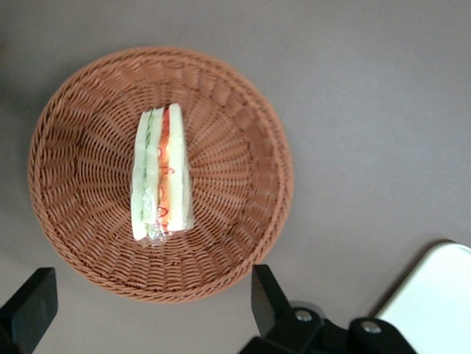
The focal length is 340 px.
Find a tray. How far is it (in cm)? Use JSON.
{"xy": [437, 294], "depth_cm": 44.4}
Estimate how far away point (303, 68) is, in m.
0.393
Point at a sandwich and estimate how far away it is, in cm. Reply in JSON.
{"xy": [160, 175], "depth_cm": 34.1}
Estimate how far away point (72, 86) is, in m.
0.350
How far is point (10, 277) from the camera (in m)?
0.459
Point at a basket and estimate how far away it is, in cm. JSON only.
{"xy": [83, 165], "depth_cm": 41.3}
